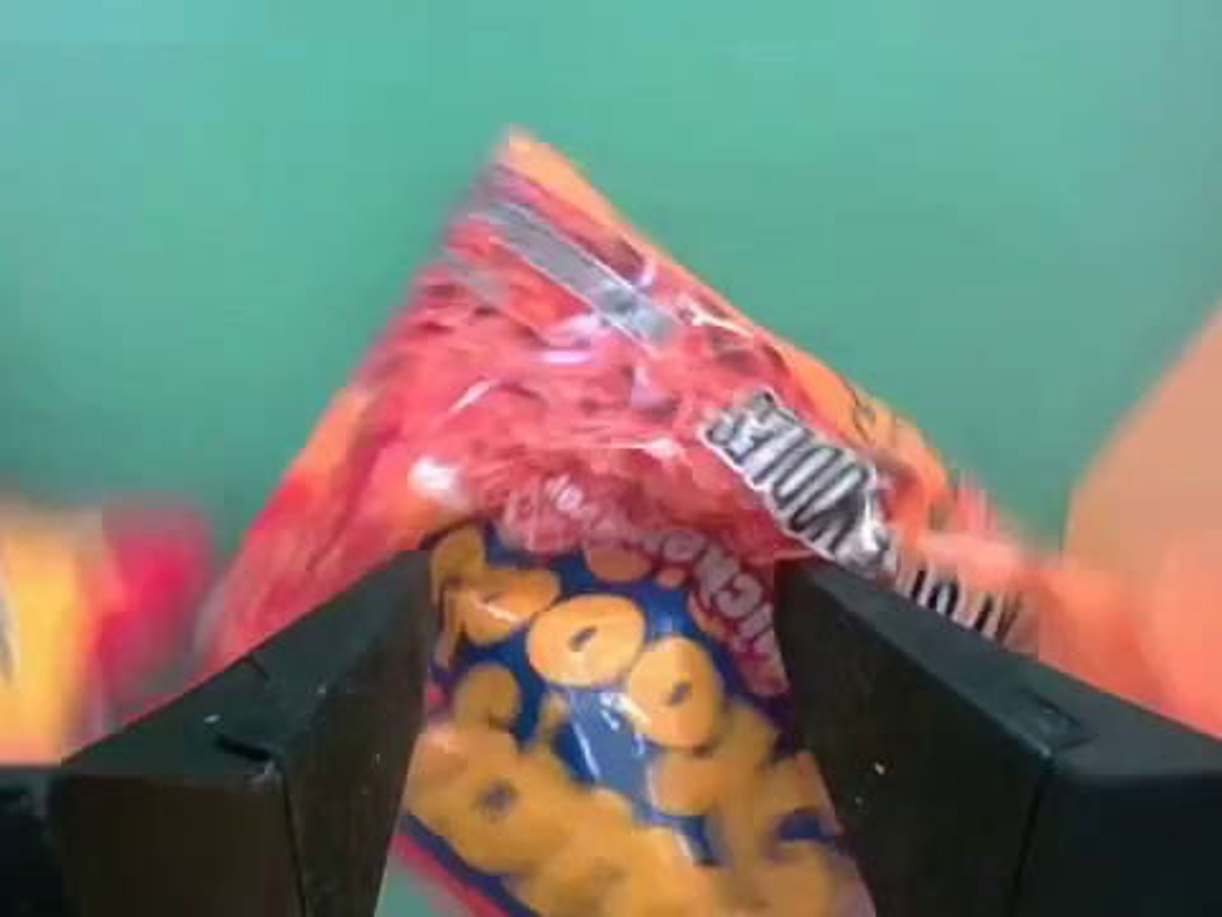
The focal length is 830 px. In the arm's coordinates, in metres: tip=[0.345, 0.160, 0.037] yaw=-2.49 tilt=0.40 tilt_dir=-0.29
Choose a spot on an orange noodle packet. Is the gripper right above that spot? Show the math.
Orange noodle packet: at (625, 485)
Going straight down, the gripper lands at: (625, 601)
Gap right in the image ≈ 0.001 m
Gap up in the image ≈ 0.016 m
Image right, in the arm's axes = (cos(yaw), sin(yaw)) = (cos(-2.49), sin(-2.49)) = (-0.795, -0.606)
Image up, in the arm's axes = (-sin(yaw), cos(yaw)) = (0.606, -0.795)
Move = gap right × image right + gap up × image up = 0.001 × (-0.795, -0.606) + 0.016 × (0.606, -0.795) = (0.009, -0.013) m
Goal = tip + move = (0.345, 0.160) + (0.009, -0.013) = (0.354, 0.147) m
Distance to move = √(0.009² + (-0.013)²) = 0.016 m
Lined up (within 0.02 m)? 0.016 < 0.02, so yes
